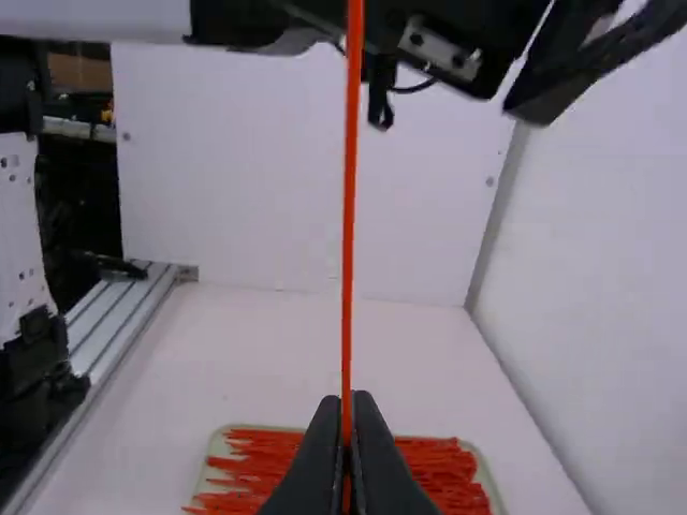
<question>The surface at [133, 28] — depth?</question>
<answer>Roughly 25.1 centimetres.</answer>
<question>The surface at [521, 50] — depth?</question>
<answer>Roughly 18.0 centimetres.</answer>
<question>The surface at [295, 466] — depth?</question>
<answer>Roughly 6.3 centimetres.</answer>
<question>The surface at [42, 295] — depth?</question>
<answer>Roughly 40.6 centimetres.</answer>
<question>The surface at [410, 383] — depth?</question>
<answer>Roughly 72.5 centimetres.</answer>
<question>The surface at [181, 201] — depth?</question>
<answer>Roughly 85.7 centimetres.</answer>
